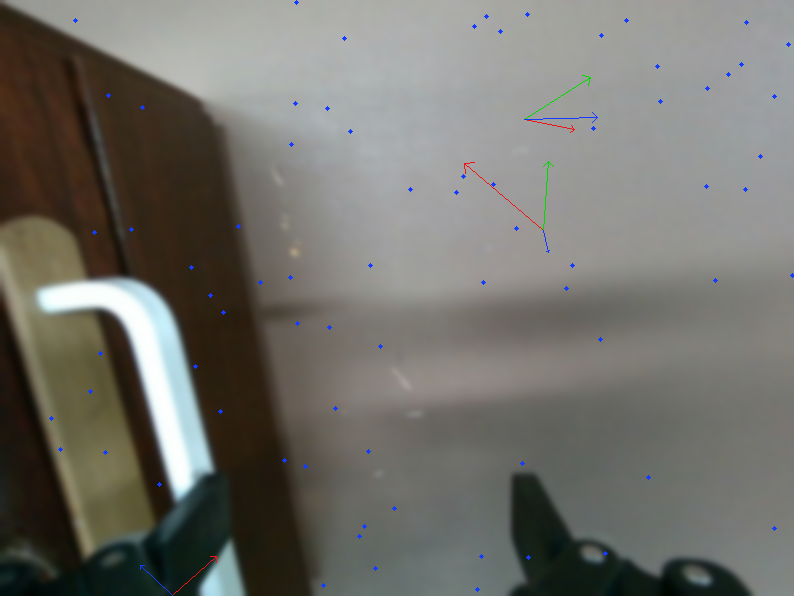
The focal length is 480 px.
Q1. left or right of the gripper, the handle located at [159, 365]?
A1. left

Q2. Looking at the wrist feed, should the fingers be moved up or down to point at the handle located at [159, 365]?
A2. up

